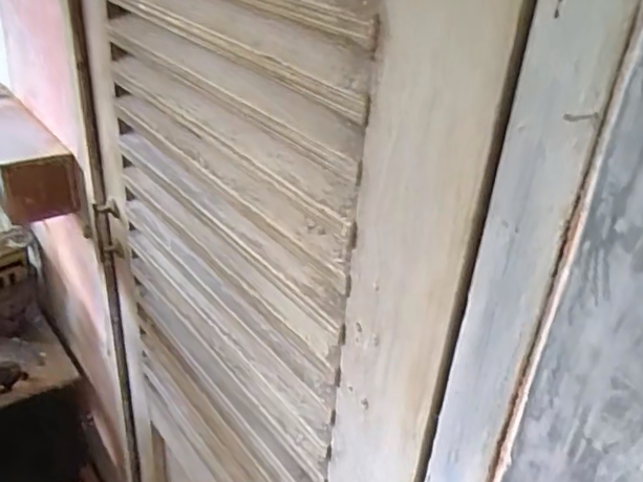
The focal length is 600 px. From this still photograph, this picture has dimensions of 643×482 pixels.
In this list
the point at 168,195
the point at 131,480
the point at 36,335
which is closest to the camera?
the point at 168,195

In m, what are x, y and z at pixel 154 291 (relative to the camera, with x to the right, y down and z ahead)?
(-0.226, 0.069, 0.822)

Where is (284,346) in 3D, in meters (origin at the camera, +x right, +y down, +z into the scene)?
(-0.034, 0.098, 0.560)

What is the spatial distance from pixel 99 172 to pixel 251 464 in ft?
1.52

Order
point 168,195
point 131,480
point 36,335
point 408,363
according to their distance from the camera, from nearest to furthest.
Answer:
point 408,363 → point 168,195 → point 131,480 → point 36,335

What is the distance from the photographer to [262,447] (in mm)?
666

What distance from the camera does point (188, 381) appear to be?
2.651 ft

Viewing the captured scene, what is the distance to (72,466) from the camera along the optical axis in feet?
5.27

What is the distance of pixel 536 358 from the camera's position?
33.1 centimetres

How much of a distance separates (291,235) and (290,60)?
0.14 meters

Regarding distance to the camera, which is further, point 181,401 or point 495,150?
point 181,401

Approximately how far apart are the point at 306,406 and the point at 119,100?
1.444ft

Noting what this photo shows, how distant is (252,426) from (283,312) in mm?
197

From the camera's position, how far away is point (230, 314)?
64.3 cm

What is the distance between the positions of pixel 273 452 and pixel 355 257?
1.024ft

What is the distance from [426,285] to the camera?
0.38 m

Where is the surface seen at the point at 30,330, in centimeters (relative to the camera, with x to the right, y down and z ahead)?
(-70.0, 21.6, 146.8)

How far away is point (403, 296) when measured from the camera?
0.40 meters

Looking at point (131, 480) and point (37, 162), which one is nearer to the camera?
point (37, 162)

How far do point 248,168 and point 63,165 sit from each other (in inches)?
22.59

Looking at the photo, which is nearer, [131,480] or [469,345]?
[469,345]

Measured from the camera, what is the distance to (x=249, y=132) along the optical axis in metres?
0.52

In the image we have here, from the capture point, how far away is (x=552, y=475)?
1.128 feet
